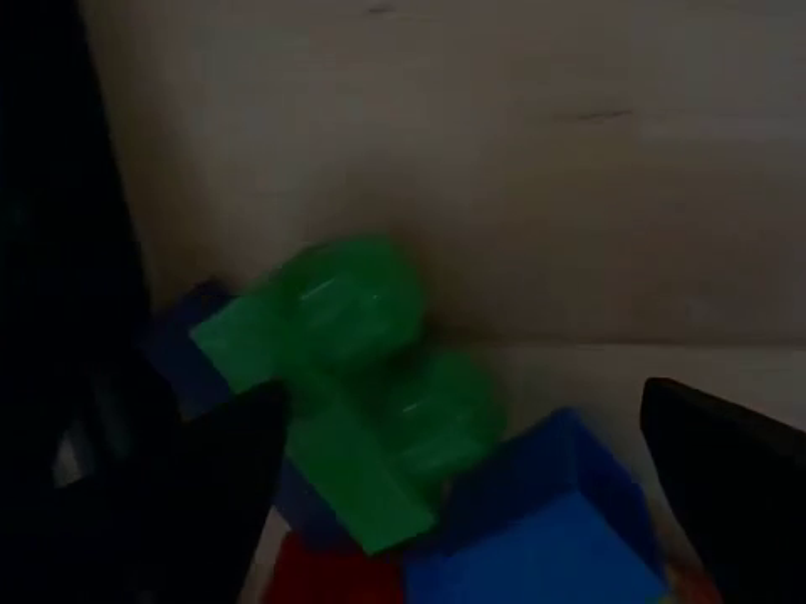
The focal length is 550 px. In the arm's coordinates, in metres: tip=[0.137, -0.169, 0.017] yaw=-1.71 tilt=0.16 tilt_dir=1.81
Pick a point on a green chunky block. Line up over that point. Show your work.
Green chunky block: at (358, 386)
Spot straight below the gripper: (473, 375)
Error right in the image ≈ -0.025 m
Error up in the image ≈ -0.002 m
Image right, in the arm's axes = (cos(yaw), sin(yaw)) = (cos(-1.71), sin(-1.71)) = (-0.139, -0.990)
Image up, in the arm's axes = (-sin(yaw), cos(yaw)) = (0.990, -0.139)
Move = error right × image right + error up × image up = -0.025 × (-0.139, -0.990) + (-0.002) × (0.990, -0.139) = (0.001, 0.025) m
Target = tip + move = (0.137, -0.169) + (0.001, 0.025) = (0.138, -0.144) m
Distance to move = √(0.001² + 0.025²) = 0.025 m
Lined up before moving (within 0.02 m)? 0.025 ≥ 0.02, so no
